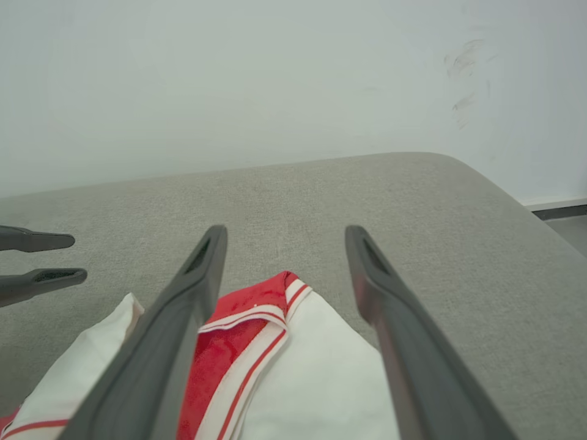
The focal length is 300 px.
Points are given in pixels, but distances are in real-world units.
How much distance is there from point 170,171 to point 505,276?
62.7 cm

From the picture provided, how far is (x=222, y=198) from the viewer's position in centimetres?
41.0

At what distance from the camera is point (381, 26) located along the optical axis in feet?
1.791

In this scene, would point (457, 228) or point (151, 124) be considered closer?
point (457, 228)

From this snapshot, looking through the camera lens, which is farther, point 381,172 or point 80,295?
point 381,172

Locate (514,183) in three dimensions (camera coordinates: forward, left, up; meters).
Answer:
(0.778, -0.571, 0.094)

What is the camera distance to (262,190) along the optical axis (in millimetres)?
422

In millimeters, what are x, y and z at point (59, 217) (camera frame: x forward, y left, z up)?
(399, 328, 4)

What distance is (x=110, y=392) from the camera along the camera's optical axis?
0.054 meters

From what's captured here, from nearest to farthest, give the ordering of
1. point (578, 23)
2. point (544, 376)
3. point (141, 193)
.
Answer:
point (544, 376) < point (141, 193) < point (578, 23)

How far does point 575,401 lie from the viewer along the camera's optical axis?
0.202 meters

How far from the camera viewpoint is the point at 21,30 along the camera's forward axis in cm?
48.2

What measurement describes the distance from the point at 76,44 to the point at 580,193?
1.254 m

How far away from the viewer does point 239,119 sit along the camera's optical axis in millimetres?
612

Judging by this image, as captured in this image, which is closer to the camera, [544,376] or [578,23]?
[544,376]

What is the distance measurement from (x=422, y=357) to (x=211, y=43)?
0.609 meters

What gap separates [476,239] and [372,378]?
8.07 inches

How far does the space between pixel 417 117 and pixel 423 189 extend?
1.031 ft

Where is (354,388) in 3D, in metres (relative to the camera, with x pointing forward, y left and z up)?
(0.206, -0.042, -0.116)

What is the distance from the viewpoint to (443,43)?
0.572m

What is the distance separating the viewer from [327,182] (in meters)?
0.435

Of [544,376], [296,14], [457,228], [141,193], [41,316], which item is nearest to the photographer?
[544,376]

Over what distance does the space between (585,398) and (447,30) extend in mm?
610
